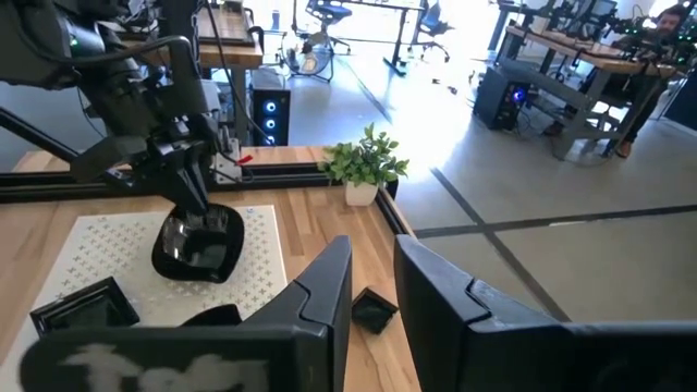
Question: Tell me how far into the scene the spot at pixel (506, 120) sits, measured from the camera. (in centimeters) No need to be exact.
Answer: Looks like 347 cm.

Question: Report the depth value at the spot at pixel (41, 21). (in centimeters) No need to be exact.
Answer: Roughly 26 cm.

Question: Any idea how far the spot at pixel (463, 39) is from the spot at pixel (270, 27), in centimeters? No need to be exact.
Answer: approx 253 cm

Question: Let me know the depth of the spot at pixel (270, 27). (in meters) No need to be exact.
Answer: That's 4.18 m.

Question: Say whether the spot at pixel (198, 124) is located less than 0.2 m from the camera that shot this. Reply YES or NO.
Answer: NO

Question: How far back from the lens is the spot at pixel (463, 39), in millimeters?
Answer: The camera is 4743 mm from the spot at pixel (463, 39).

